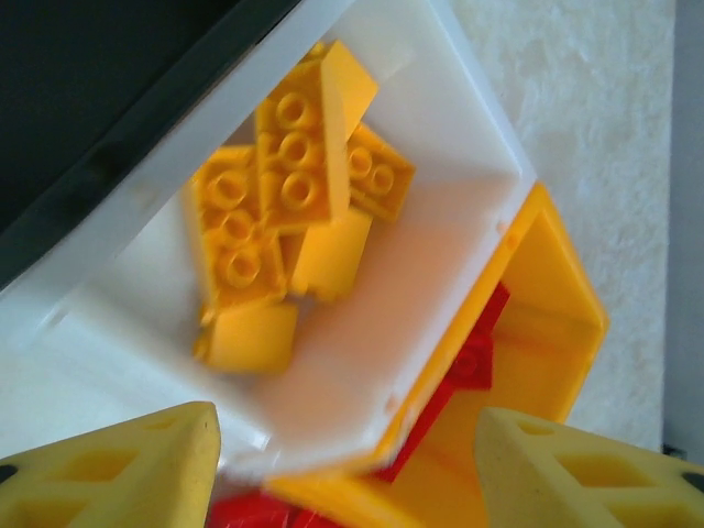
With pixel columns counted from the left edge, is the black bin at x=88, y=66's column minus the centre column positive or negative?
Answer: negative
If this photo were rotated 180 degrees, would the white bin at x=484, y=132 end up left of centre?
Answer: yes
